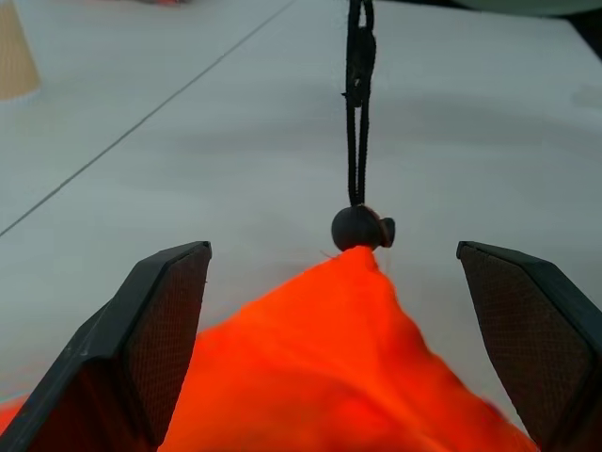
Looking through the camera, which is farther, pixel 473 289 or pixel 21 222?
pixel 21 222

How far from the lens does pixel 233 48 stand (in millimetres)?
397

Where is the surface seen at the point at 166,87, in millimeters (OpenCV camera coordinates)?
(-118, -123, 323)

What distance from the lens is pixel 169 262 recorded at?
0.250ft

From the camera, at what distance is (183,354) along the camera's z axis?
0.08 m

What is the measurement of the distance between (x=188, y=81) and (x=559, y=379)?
34.4cm

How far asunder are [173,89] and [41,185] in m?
0.14

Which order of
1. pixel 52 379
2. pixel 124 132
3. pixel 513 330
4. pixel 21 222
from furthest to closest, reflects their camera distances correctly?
pixel 124 132 > pixel 21 222 > pixel 513 330 > pixel 52 379

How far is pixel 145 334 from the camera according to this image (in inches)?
2.48

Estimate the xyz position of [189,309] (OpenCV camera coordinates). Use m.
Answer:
(-0.025, 0.019, 0.084)

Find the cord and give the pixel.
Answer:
[358, 104]

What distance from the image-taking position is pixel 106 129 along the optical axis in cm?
27.0

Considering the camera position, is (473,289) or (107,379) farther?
(473,289)

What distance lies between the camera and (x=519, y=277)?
0.08 metres

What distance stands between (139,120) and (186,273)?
0.24 metres

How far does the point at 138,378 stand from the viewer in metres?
0.06

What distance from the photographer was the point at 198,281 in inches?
3.60
